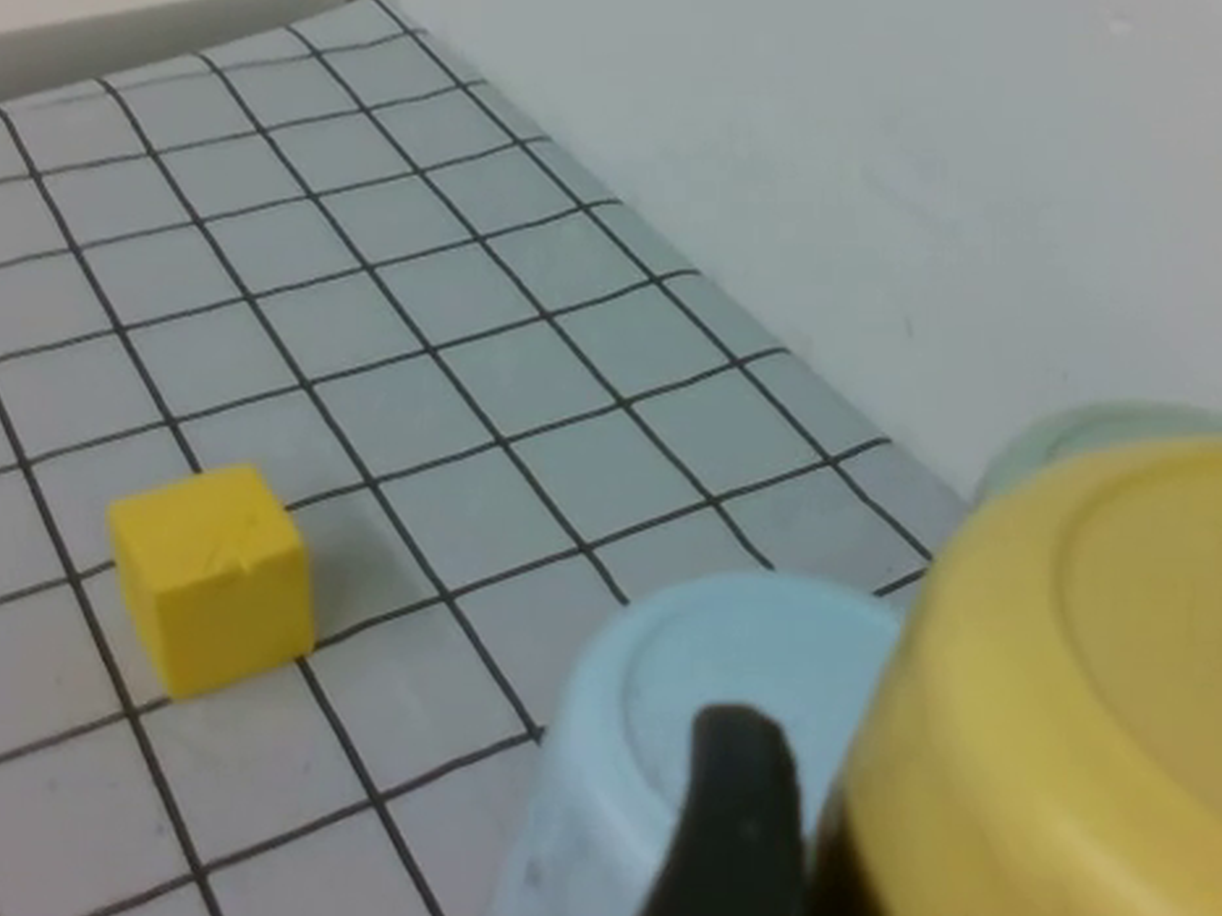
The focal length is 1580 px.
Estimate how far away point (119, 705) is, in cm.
37.6
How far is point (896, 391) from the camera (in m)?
0.464
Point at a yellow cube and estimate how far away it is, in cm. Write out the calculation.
Pixel: (215, 571)
Edge pixels: (184, 481), (248, 674)
Size in the image = √((248 - 184)² + (674 - 481)²) = 203 px
Actual size ≈ 4.9 cm
Distance = focal length · actual size / size in the image = 1580 · 4.9 / 203 = 38.1 cm
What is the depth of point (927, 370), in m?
0.448
